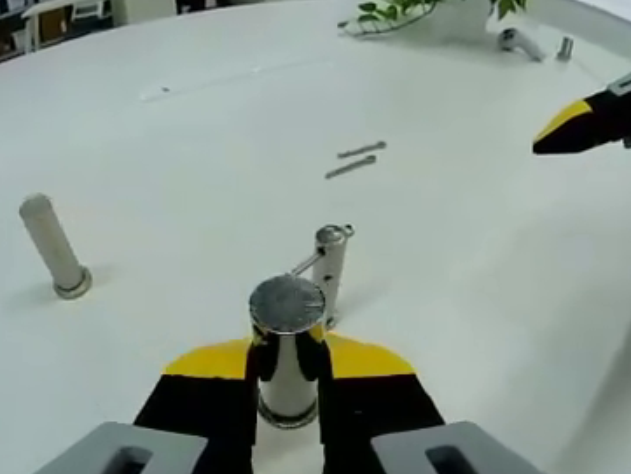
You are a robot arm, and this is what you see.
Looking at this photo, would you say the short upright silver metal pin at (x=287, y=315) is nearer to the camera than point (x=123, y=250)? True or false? true
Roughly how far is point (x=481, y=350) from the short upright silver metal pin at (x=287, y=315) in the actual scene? 5.5 inches
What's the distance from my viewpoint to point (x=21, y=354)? 6.1 inches
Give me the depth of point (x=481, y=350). 7.2 inches
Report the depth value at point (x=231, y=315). 7.7 inches
